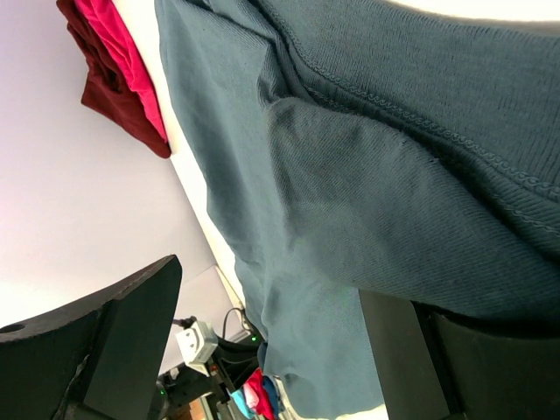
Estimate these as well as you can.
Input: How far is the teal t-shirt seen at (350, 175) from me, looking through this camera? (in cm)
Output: roughly 10.6 cm
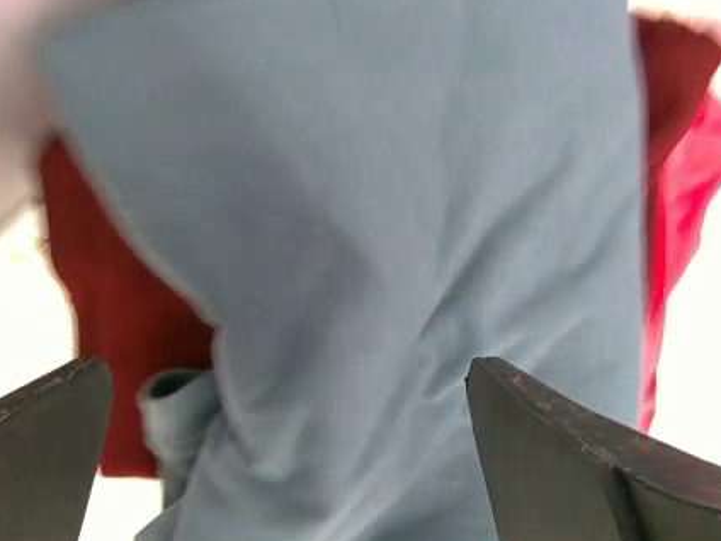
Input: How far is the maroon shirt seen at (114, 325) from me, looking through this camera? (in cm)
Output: roughly 24.1 cm
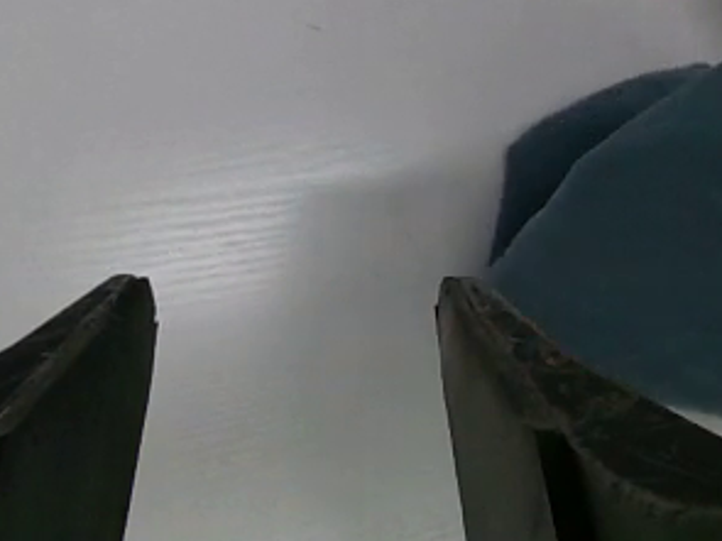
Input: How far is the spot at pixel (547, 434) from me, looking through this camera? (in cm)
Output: roughly 8.6 cm
